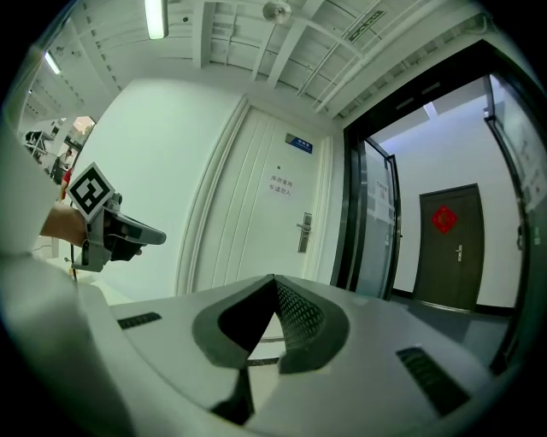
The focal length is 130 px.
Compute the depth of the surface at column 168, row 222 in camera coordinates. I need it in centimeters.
70.9 cm.
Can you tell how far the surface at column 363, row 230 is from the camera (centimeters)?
102.9 cm.
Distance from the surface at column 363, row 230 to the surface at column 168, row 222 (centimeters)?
153.4 cm.
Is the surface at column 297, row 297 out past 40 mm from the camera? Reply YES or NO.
YES.
